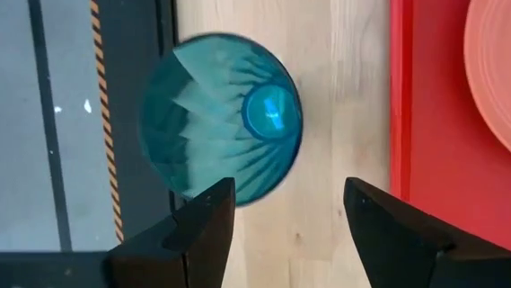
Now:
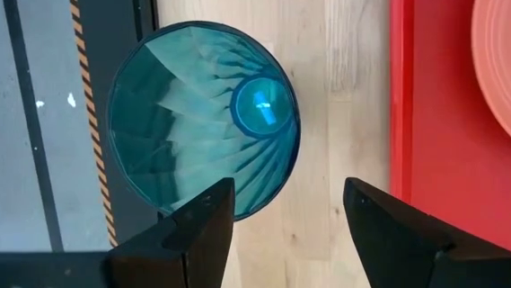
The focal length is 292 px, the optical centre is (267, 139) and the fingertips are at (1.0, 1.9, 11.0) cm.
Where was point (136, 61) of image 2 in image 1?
[164, 68]
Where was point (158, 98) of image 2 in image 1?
[180, 99]
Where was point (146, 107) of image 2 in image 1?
[170, 107]
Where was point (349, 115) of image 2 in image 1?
[352, 122]
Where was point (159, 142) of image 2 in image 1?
[178, 139]
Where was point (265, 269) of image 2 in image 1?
[270, 268]
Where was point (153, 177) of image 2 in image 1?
[173, 169]
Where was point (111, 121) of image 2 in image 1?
[141, 116]
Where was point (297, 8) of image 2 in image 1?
[306, 23]
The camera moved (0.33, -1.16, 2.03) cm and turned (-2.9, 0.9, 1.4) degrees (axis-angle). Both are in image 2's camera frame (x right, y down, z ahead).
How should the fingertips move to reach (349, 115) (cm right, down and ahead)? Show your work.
In image 1: (352, 122)
Lens distortion: small
With the camera's turn undone = (352, 122) rotated by (2.9, -0.9, -1.4) degrees = (347, 105)
Shift in y = 105 - 115 = -10 px
Pixels from centre = 105 - 139 = -34 px
Depth = (focal length × move down - pixels from centre × move ahead) / shift = (292 × (-1.16) - (-34) × 2.03) / (-10) = (-338.72 - (-69.02)) / (-10) = -269.7 / (-10) = 27.0 cm
Right of the camera = (x - centre x) × depth / focal length = (349 - 267) × 27.0 / 292 = 7.6 cm
Down from the camera = (y - centre y) × depth / focal length = (115 - 139) × 27.0 / 292 = -2.2 cm
From the fingertips = (right, down, depth) - fingertips = (7.6, -2.2, 27.0) - (1.0, 1.9, 11.0) = (6.6, -4.1, 16.0) cm
Between the fingers? no
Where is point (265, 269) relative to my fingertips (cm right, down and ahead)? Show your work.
In image 1: (270, 268)
Lens distortion: small
With the camera's turn undone = (270, 268) rotated by (2.9, -0.9, -1.4) degrees = (268, 251)
Shift in y = 251 - 269 = -18 px
Pixels from centre = 251 - 139 = 112 px
Depth = (focal length × move down - pixels from centre × move ahead) / shift = (292 × (-1.16) - 112 × 2.03) / (-18) = (-338.72 - 227.36) / (-18) = -566.08 / (-18) = 31.4 cm
Right of the camera = (x - centre x) × depth / focal length = (265 - 267) × 31.4 / 292 = -0.2 cm
Down from the camera = (y - centre y) × depth / focal length = (269 - 139) × 31.4 / 292 = 14.0 cm
From the fingertips = (right, down, depth) - fingertips = (-0.2, 14.0, 31.4) - (1.0, 1.9, 11.0) = (-1.2, 12.1, 20.4) cm
Between the fingers? no
